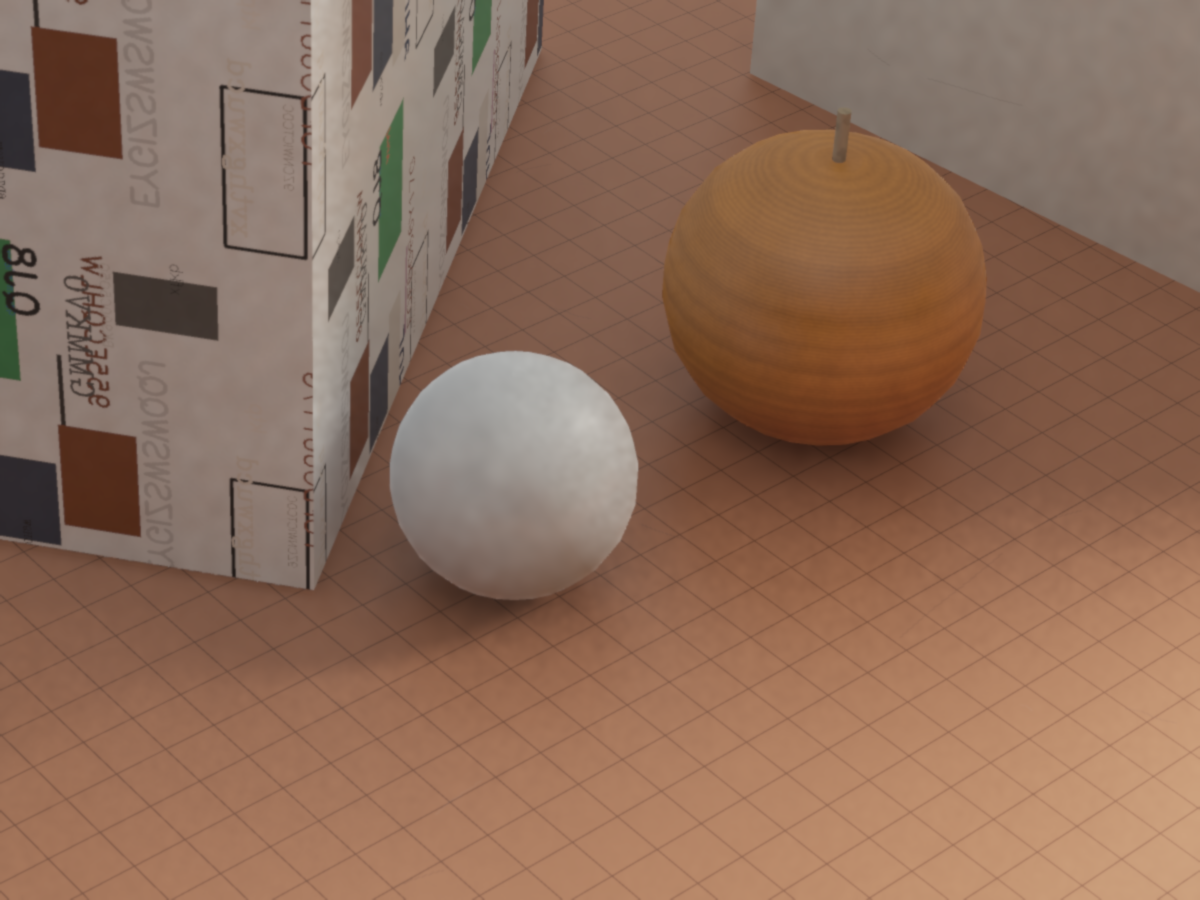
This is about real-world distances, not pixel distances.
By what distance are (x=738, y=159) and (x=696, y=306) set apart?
30mm

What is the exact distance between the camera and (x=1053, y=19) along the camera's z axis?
24.10 inches

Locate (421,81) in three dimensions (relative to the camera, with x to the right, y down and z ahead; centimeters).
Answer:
(-3.3, -6.7, 54.9)

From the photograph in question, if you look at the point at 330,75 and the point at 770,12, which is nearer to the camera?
the point at 330,75

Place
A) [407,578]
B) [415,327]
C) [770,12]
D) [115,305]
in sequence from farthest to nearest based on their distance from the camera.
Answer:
1. [770,12]
2. [415,327]
3. [407,578]
4. [115,305]

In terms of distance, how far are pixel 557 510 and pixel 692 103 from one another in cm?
19.0

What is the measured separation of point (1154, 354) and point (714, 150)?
11.1 cm

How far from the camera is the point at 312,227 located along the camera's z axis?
479mm

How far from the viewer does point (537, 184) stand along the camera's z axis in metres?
0.636

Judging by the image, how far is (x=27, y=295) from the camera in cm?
49.7

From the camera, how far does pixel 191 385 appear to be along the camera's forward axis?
1.647 ft

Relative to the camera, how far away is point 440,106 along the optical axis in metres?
0.571

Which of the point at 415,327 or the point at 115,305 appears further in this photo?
the point at 415,327

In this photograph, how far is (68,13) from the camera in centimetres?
46.4

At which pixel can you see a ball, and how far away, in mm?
[513,475], 497 mm

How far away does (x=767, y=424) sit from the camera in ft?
1.803

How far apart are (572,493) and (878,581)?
0.066 m

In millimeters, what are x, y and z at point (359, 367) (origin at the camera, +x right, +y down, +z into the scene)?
(-43, -15, 533)
